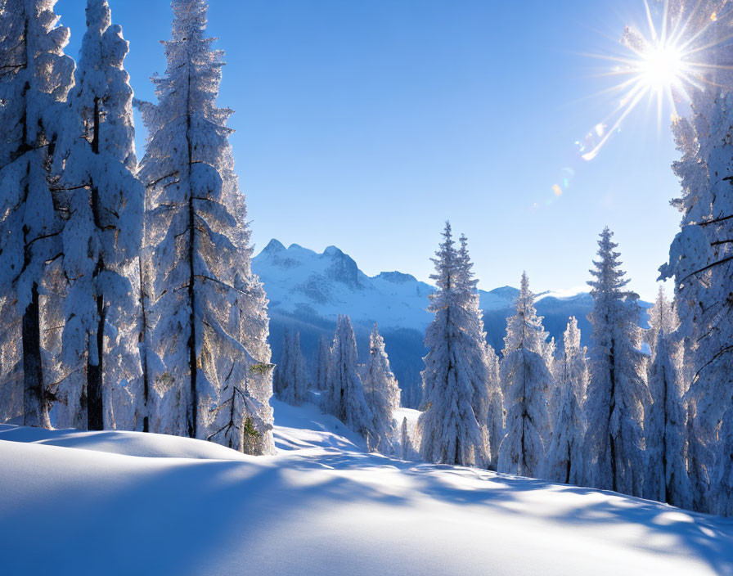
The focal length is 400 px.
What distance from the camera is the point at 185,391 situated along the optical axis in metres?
12.7

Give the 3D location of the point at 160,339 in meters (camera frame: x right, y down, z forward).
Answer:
(-6.34, 1.60, 12.28)

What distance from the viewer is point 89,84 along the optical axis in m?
10.5

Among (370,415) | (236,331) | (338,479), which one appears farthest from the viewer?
(370,415)

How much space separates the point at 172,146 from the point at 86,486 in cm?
1142

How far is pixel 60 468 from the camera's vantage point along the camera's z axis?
12.2 ft

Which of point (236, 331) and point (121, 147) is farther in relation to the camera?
point (236, 331)

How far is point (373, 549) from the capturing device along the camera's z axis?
9.83 feet

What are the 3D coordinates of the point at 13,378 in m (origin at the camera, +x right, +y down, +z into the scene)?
(-10.81, 2.77, 12.20)

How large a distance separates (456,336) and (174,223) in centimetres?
1498

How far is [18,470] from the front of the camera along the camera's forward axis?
3.47 metres

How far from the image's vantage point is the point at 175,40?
13141mm

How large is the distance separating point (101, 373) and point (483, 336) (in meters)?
25.3

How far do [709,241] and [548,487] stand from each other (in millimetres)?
6535

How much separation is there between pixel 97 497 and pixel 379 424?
42.3m

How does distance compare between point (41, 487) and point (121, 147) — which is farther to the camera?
point (121, 147)

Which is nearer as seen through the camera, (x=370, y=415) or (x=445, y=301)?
(x=445, y=301)

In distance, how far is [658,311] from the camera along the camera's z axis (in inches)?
968

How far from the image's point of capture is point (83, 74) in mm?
10484

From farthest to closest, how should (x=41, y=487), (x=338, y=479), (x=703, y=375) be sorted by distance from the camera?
(x=703, y=375)
(x=338, y=479)
(x=41, y=487)

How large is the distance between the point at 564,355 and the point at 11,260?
30759 mm

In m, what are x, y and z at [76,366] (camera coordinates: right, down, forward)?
(-7.66, 2.08, 10.52)

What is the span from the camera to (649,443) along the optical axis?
57.6 ft
